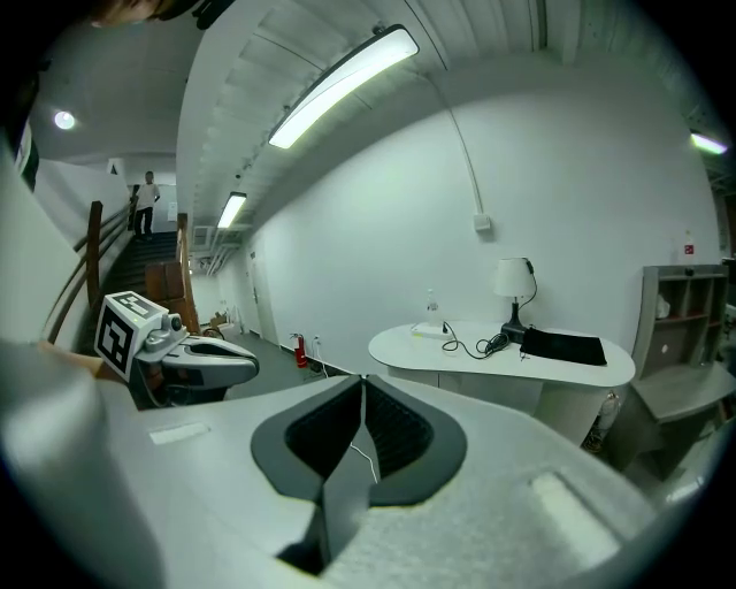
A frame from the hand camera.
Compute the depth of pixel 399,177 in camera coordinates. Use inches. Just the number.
43.0
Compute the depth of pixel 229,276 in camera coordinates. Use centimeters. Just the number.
431.2
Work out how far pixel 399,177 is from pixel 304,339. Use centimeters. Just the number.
216.5
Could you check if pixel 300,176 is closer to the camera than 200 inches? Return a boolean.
True
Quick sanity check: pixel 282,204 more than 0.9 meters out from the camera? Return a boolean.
True
